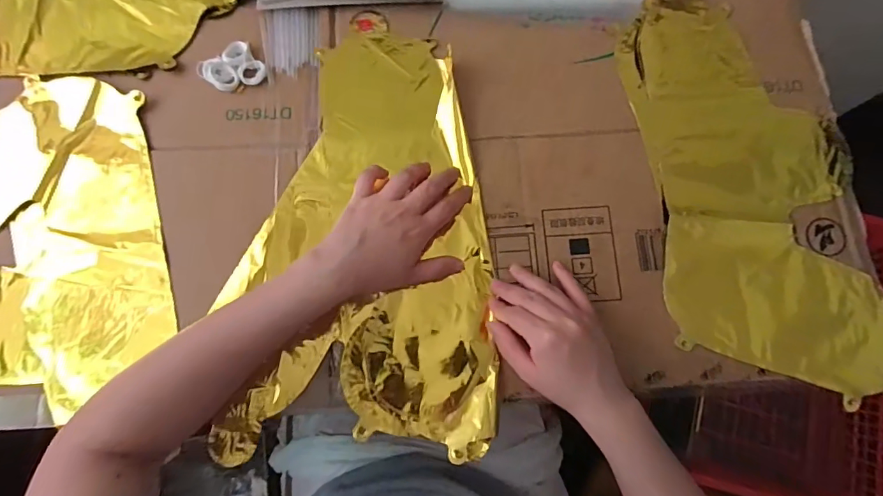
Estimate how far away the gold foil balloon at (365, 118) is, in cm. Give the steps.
Endpoints: (359, 35), (359, 439)
Actual size ≈ 37.9 cm
Size in the image = 439 − 35 = 404 px
Focal length ≈ 450 px
Distance = focal length × actual size ÷ size in the image = 450 × 37.9 ÷ 404 = 42.2 cm
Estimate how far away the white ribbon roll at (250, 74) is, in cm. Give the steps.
Endpoints: (237, 72), (266, 72)
Actual size ≈ 2.9 cm
Size in the image = 266 − 237 = 29 px
Distance = focal length × actual size ÷ size in the image = 450 × 2.9 ÷ 29 = 45.0 cm
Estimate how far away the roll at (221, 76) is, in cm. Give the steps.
Endpoints: (201, 61), (235, 90)
Actual size ≈ 4.4 cm
Size in the image = √((235 − 201)² + (90 − 61)²) = 45 px
Distance = focal length × actual size ÷ size in the image = 450 × 4.4 ÷ 45 = 44.0 cm
